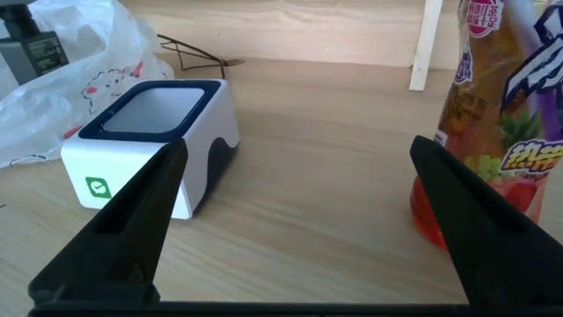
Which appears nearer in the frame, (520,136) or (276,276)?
(520,136)

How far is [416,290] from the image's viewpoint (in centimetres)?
16.1

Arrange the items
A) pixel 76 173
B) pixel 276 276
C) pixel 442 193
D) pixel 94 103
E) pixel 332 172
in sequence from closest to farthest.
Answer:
pixel 442 193
pixel 276 276
pixel 76 173
pixel 332 172
pixel 94 103

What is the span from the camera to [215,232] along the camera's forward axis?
0.204m

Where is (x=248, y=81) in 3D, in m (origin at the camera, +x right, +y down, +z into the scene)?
(-0.051, -0.127, 0.475)

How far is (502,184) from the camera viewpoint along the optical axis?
0.141 metres

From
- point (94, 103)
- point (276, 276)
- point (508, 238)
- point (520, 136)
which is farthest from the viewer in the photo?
point (94, 103)

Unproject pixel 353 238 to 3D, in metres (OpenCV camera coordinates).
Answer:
(0.049, 0.054, 0.194)

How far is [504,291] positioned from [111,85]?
1.246 ft

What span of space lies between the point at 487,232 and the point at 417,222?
0.408 feet

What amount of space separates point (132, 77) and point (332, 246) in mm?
320

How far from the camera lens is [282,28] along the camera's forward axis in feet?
1.727

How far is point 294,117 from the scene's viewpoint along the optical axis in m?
0.352

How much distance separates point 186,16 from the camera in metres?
0.593

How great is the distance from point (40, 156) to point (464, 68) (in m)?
0.366

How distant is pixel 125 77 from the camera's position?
0.349 metres

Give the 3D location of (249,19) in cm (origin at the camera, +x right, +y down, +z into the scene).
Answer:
(-5.7, -26.2, 54.3)

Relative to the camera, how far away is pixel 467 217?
8.7 centimetres

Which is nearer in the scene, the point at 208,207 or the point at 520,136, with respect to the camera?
the point at 520,136

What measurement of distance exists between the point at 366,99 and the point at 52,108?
1.184 feet

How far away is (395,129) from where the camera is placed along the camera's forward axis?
1.031 ft

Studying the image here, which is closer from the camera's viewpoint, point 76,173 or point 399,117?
point 76,173

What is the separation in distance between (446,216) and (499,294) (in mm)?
29
